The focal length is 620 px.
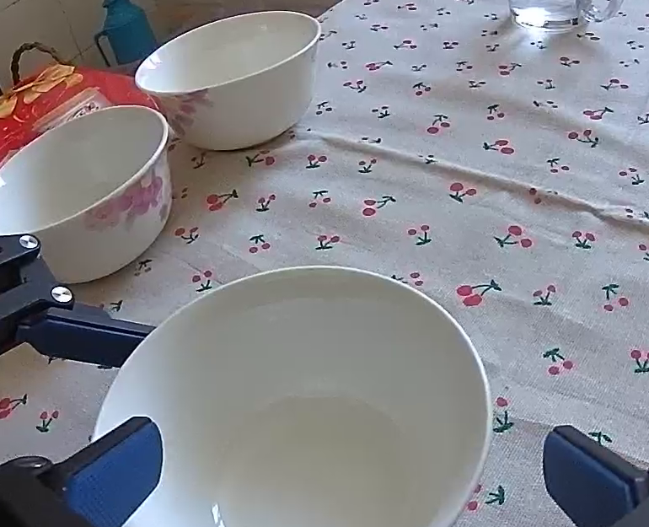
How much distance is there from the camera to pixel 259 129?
0.341 metres

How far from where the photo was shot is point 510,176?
299mm

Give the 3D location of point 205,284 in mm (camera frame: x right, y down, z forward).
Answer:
(-56, 10, 289)

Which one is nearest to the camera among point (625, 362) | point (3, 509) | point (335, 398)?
point (3, 509)

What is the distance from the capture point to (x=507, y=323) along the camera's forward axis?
235 millimetres

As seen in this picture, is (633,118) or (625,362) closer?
(625,362)

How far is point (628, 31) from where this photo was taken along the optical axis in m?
0.388

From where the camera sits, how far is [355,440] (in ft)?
0.546

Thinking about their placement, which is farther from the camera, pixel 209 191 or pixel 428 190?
pixel 209 191

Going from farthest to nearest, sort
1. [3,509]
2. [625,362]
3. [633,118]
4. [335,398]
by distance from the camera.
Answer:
1. [633,118]
2. [625,362]
3. [335,398]
4. [3,509]

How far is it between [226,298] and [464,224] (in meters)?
0.139

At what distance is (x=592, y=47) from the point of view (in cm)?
38.2

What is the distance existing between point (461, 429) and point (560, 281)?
0.418 ft

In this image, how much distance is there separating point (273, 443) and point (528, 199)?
6.90 inches

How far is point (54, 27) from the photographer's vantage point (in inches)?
62.71

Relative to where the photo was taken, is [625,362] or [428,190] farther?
[428,190]

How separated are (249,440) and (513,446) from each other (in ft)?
0.290

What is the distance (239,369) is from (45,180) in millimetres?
215

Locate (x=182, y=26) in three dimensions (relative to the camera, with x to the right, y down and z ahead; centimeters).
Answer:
(-41.0, -67.6, 167.6)

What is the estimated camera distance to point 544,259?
0.255 m

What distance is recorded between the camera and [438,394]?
0.497 feet

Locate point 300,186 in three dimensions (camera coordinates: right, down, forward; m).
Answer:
(-0.013, -0.040, 0.326)

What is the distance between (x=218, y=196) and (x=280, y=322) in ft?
0.563
